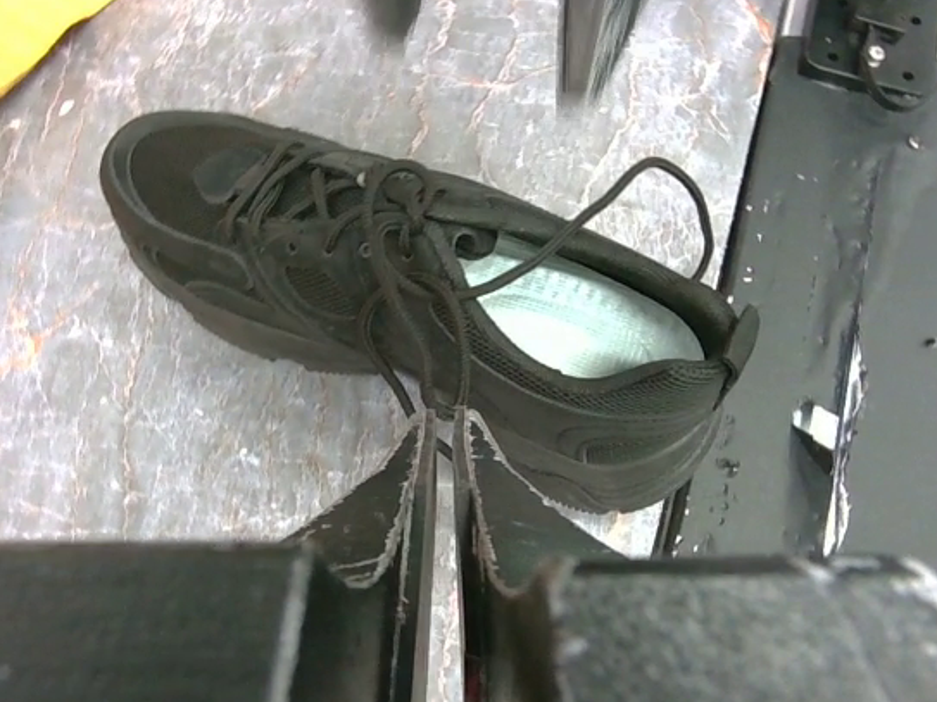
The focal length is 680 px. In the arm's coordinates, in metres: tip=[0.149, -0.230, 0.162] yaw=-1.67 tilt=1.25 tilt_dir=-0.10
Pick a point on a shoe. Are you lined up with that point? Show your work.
Shoe: pixel (328, 257)
Going straight down, the gripper lands at: (458, 513)
Gap right in the image ≈ -0.041 m
Gap up in the image ≈ 0.073 m
Image right, in the arm's axes = (cos(yaw), sin(yaw)) = (cos(-1.67), sin(-1.67)) = (-0.099, -0.995)
Image up, in the arm's axes = (-sin(yaw), cos(yaw)) = (0.995, -0.099)
Move = gap right × image right + gap up × image up = -0.041 × (-0.099, -0.995) + 0.073 × (0.995, -0.099) = (0.077, 0.034) m
New position = tip + move = (0.149, -0.230) + (0.077, 0.034) = (0.226, -0.196) m
Length of the move = √(0.077² + 0.034²) = 0.084 m
Lined up (within 0.02 m)? 0.084 ≥ 0.02, so no
